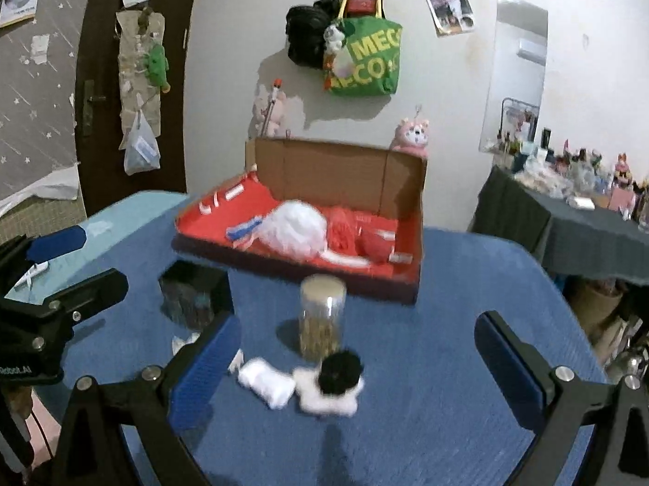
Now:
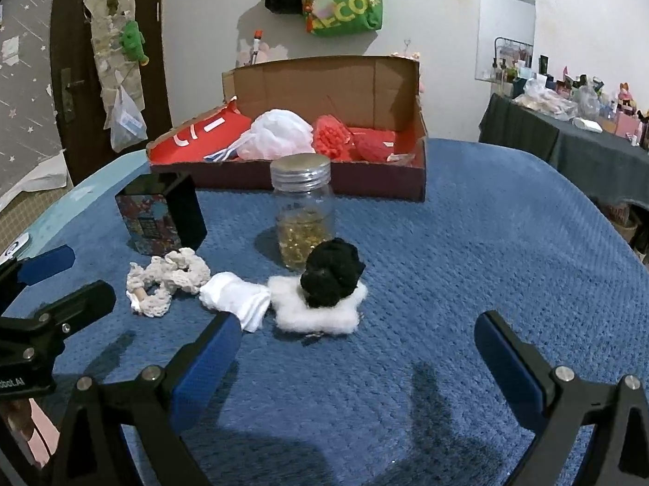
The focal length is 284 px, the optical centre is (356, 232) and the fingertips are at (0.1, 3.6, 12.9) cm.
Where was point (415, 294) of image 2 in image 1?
[399, 387]
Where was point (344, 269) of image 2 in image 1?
[350, 373]
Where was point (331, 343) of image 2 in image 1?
[337, 421]
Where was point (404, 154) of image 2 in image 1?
[403, 253]
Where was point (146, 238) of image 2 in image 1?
[183, 313]
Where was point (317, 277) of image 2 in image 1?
[331, 378]
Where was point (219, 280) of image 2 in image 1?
[253, 367]
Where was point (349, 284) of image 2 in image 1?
[353, 382]
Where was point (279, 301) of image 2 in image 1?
[301, 390]
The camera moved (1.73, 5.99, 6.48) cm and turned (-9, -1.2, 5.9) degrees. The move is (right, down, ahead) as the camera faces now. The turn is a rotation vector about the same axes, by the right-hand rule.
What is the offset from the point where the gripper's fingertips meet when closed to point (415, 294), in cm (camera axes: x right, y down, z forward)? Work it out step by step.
Same point in image 1: (399, 387)
Lens distortion: too large to triangulate
Estimated depth ≈ 18.6 cm
Right of the camera = (x - centre x) × depth / focal length = (415 - 356) × 18.6 / 284 = 3.9 cm
Down from the camera = (y - centre y) × depth / focal length = (294 - 232) × 18.6 / 284 = 4.1 cm
Offset = (right, down, depth) - fingertips = (3.9, 4.1, 18.6) - (0.1, 3.6, 12.9) = (3.8, 0.5, 5.7) cm
Between the fingers? no
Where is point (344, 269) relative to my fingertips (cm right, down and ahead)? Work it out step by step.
Same point in image 1: (350, 373)
Lens distortion: too large to triangulate
Estimated depth ≈ 16.0 cm
Right of the camera = (x - centre x) × depth / focal length = (344 - 356) × 16.0 / 284 = -0.7 cm
Down from the camera = (y - centre y) × depth / focal length = (269 - 232) × 16.0 / 284 = 2.1 cm
Offset = (right, down, depth) - fingertips = (-0.7, 2.1, 16.0) - (0.1, 3.6, 12.9) = (-0.8, -1.5, 3.1) cm
Between the fingers? no
